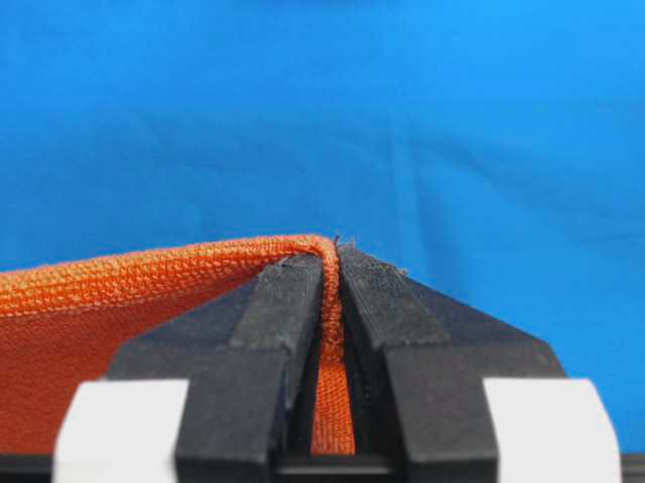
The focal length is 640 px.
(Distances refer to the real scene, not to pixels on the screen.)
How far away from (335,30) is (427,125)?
0.279 feet

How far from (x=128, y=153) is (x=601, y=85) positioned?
268mm

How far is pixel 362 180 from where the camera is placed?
33.5cm

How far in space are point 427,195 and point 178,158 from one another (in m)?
0.132

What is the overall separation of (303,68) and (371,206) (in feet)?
0.320

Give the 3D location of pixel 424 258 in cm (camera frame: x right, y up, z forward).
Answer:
(5.6, -1.0, 31.5)

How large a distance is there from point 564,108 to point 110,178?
25.1cm

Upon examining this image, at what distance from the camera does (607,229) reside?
0.324 m

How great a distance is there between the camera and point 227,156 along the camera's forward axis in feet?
1.120

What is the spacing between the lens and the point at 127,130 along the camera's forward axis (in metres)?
0.349

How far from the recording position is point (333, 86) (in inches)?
14.30

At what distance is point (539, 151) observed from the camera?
0.345 m

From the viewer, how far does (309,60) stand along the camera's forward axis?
37.1 cm

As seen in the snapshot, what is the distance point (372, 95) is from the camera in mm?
361

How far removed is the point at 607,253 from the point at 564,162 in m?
0.055

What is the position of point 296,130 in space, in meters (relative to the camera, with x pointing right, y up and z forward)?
(-0.008, 0.058, 0.349)

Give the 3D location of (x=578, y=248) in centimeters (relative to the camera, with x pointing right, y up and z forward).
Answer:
(13.4, -0.5, 31.9)

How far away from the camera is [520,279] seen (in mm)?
311
